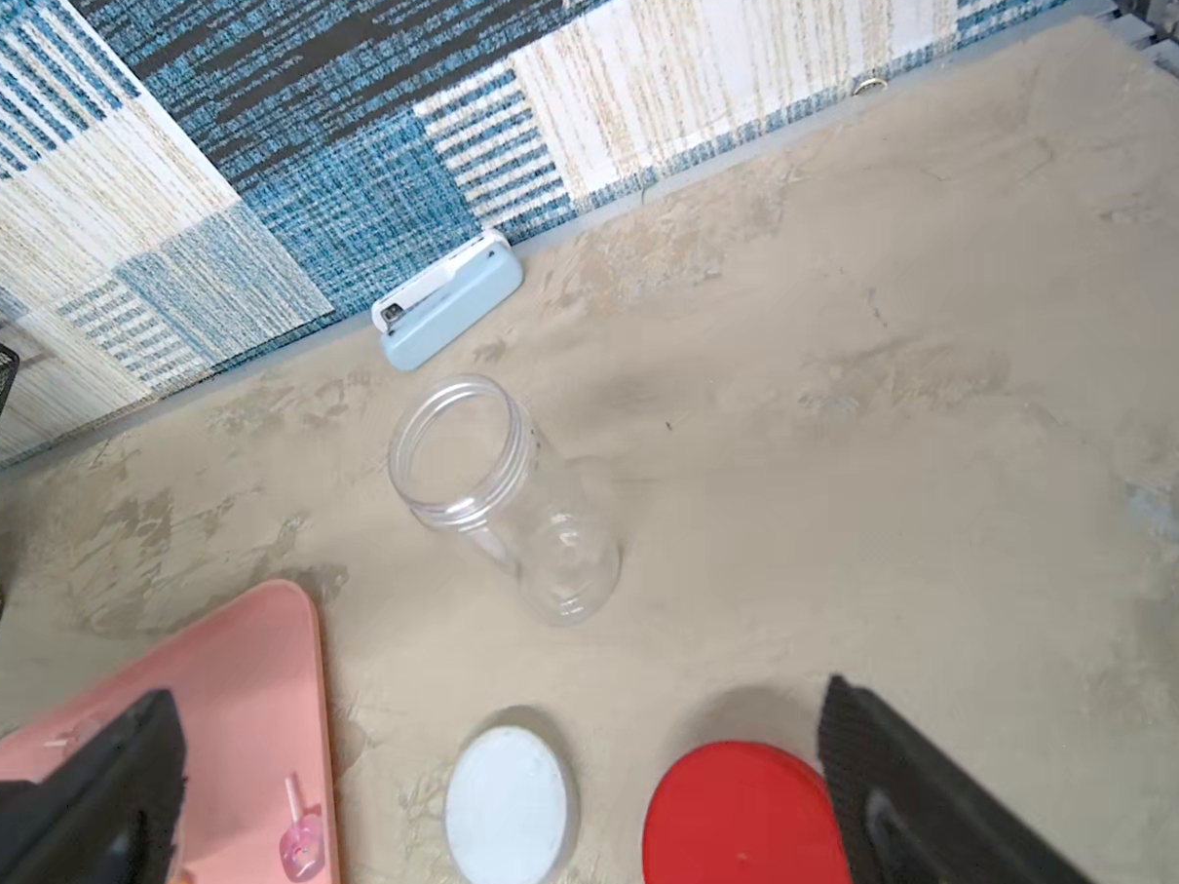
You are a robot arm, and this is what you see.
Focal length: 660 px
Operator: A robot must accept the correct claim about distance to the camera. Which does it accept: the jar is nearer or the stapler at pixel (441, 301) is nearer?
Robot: the jar is nearer
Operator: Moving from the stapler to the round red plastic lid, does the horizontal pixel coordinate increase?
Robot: yes
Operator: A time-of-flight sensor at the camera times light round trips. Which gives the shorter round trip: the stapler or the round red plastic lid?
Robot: the round red plastic lid
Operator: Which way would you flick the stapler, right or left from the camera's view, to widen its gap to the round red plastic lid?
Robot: left
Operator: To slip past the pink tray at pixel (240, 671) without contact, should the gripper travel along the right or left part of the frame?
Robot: right
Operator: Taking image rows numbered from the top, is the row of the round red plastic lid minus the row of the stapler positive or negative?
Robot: positive
